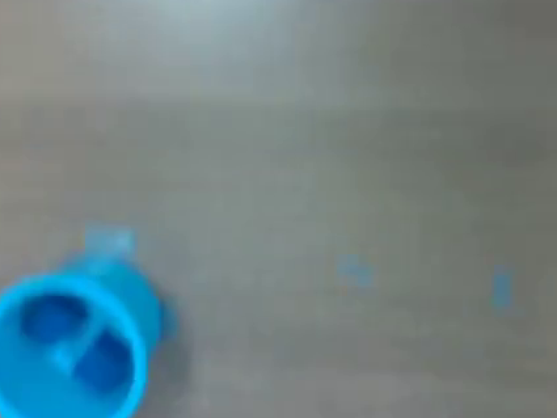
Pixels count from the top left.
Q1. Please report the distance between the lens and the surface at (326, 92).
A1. 19 inches

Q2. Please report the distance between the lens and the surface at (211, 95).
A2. 19 inches

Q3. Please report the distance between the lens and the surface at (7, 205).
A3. 20 inches

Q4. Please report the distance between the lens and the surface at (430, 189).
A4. 19 inches

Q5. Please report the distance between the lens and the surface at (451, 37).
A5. 18 inches

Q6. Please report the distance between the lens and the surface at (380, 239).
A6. 20 inches

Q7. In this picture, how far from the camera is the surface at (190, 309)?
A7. 21 inches

